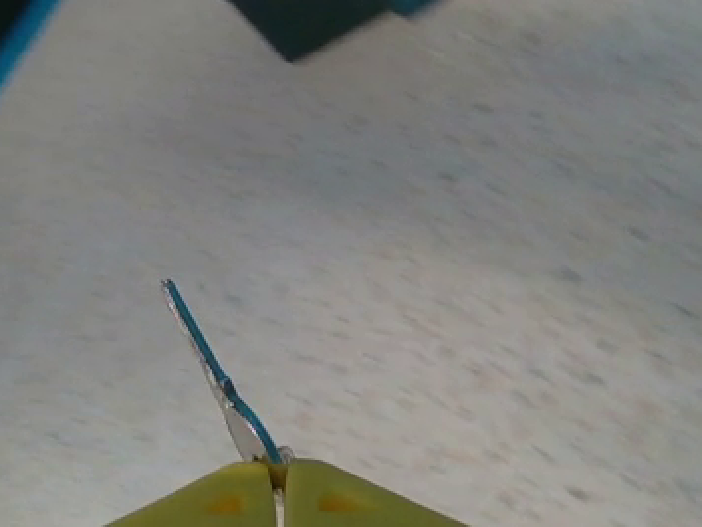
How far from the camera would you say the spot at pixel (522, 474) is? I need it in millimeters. 262 millimetres
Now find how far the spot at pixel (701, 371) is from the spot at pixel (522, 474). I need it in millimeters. 63 millimetres
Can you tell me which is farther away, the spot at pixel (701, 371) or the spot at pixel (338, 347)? the spot at pixel (338, 347)
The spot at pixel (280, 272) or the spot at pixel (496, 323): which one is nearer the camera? the spot at pixel (496, 323)
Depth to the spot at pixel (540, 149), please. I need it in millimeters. 313 millimetres
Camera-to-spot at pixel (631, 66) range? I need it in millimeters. 308 millimetres
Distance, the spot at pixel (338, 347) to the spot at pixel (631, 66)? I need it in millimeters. 160 millimetres
